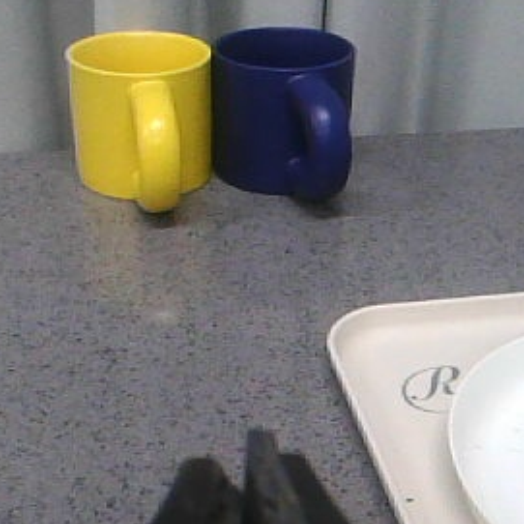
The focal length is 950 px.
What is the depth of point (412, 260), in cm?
52.0
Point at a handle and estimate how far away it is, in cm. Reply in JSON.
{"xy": [157, 142], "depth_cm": 52.1}
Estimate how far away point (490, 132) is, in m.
0.679
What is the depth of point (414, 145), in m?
0.659
